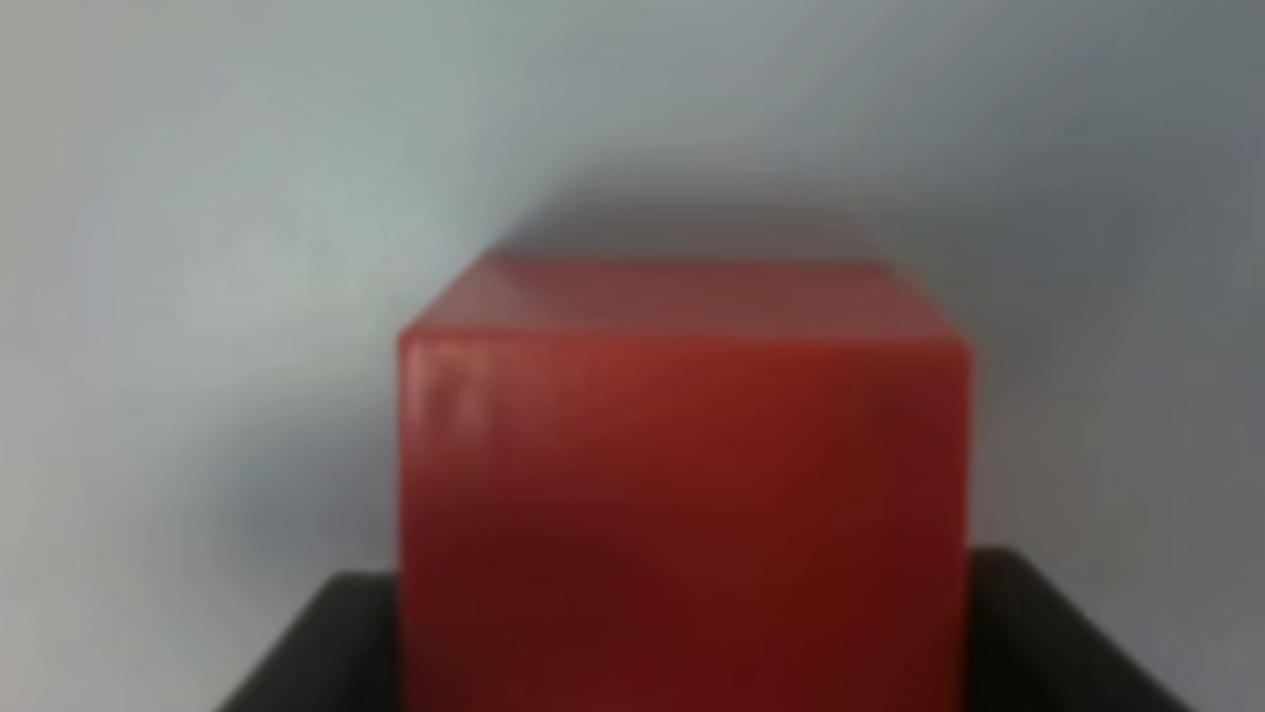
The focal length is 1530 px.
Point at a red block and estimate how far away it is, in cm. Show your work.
Location: (682, 478)
Edge pixels: (402, 558), (963, 564)
Size in pixels = sqrt((963 - 402)^2 + (564 - 558)^2) = 561 px
Physical size ≈ 3.9 cm
Distance = focal length * physical size / size in pixels = 1530 * 3.9 / 561 = 10.6 cm
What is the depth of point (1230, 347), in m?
0.140
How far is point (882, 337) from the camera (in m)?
0.106
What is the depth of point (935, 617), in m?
0.108
